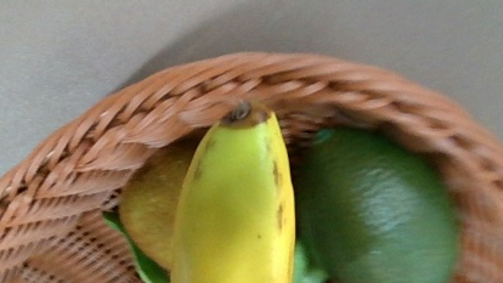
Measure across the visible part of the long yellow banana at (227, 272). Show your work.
Physical size ≈ 3.5 cm
Endpoints: (172, 270), (291, 276)
Size in the image = sqrt((291 - 172)^2 + (276 - 270)^2) = 119 px
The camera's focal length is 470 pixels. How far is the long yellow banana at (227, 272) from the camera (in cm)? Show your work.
Distance = focal length * physical size / size in the image = 470 * 3.5 / 119 = 13.8 cm
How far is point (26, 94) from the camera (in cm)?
23.4
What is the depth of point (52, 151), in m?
0.169
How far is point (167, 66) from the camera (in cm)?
23.1
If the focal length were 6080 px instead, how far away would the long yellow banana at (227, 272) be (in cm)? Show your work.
Distance = focal length * physical size / size in the image = 6080 * 3.5 / 119 = 178.8 cm
